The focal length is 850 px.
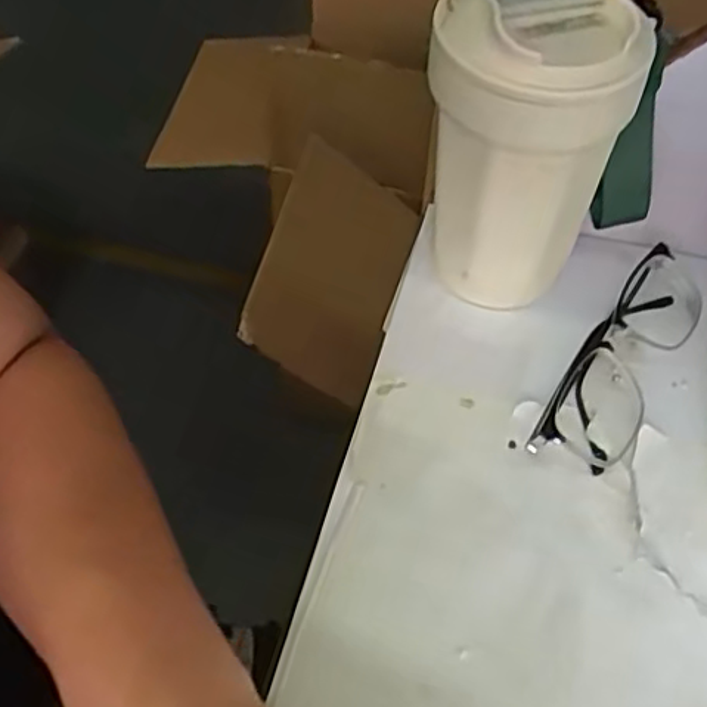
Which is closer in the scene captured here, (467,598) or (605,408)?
(467,598)

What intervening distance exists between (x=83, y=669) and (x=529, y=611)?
0.165 m

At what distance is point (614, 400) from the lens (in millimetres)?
390

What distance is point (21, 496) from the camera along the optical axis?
12.53 inches

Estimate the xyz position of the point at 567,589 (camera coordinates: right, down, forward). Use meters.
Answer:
(0.086, 0.095, 0.337)

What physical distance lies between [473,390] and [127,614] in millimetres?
187

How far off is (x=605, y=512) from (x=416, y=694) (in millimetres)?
112

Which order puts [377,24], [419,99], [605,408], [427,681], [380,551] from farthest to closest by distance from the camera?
[377,24]
[419,99]
[605,408]
[380,551]
[427,681]

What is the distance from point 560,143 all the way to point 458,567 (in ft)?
0.577

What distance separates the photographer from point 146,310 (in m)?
1.456

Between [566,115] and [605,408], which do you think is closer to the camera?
[566,115]

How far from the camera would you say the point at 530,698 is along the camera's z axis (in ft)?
1.017

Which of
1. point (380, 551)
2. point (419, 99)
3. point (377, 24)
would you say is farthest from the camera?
point (377, 24)

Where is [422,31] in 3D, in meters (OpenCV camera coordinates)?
(0.096, -0.442, 1.168)

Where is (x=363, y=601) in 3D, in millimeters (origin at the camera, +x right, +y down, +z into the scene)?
(4, 95, 329)

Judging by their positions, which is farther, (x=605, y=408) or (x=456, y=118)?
(x=605, y=408)

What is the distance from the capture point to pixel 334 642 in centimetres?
31.6

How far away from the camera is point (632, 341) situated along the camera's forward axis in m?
0.406

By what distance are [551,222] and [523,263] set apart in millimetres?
31

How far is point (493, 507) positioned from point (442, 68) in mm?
181

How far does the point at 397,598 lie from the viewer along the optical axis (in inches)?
13.03

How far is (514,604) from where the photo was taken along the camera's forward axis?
33.2 cm

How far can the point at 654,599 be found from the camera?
0.334 m
